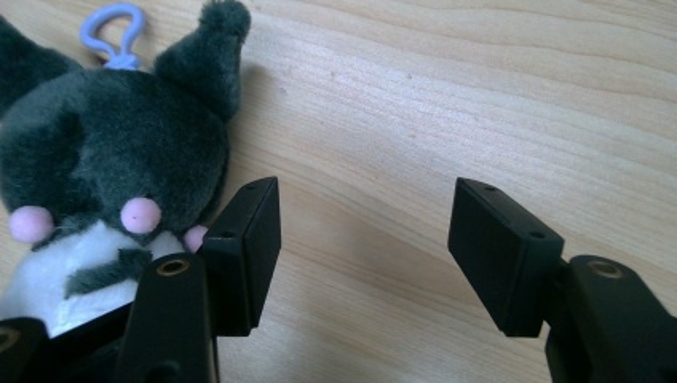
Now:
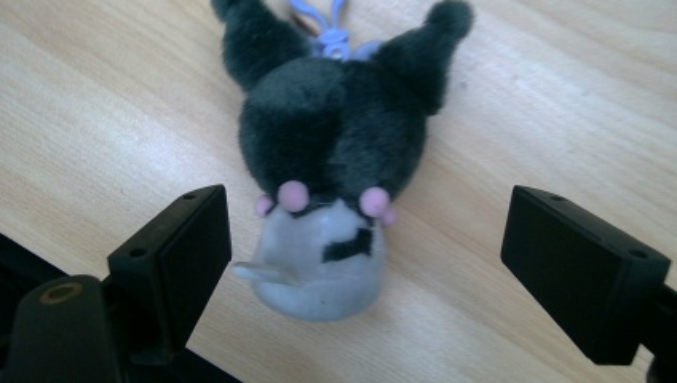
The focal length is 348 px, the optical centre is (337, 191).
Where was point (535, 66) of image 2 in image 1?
[351, 59]
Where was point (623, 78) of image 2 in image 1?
[441, 56]
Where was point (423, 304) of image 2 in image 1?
[288, 346]
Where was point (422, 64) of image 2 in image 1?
[196, 65]
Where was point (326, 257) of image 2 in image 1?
[69, 292]
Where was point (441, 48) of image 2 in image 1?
[214, 46]
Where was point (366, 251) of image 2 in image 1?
[135, 275]
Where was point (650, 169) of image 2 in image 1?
[498, 139]
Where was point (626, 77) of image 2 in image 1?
[444, 54]
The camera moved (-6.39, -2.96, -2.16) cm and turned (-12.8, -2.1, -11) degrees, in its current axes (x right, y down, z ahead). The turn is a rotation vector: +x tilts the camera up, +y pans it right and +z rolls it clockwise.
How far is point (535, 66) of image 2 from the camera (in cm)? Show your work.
In image 1: (351, 59)
Lens distortion: small
With the camera's turn undone = (351, 59) rotated by (12.8, 2.1, 11) degrees = (402, -33)
Parallax in x = 402 - 535 = -133 px
Pixels from centre = 402 - 337 = 65 px
Depth = (focal length × move right - pixels from centre × move ahead) / parallax = (348 × (-6.39) - 65 × (-2.16)) / (-133) = (-2223.72 - (-140.4)) / (-133) = -2083.32 / (-133) = 15.7 cm
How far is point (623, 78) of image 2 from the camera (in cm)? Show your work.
In image 1: (441, 56)
Lens distortion: small
With the camera's turn undone = (441, 56) rotated by (12.8, 2.1, 11) degrees = (503, -18)
Parallax in x = 503 - 623 = -120 px
Pixels from centre = 503 - 337 = 166 px
Depth = (focal length × move right - pixels from centre × move ahead) / parallax = (348 × (-6.39) - 166 × (-2.16)) / (-120) = (-2223.72 - (-358.56)) / (-120) = -1865.16 / (-120) = 15.5 cm
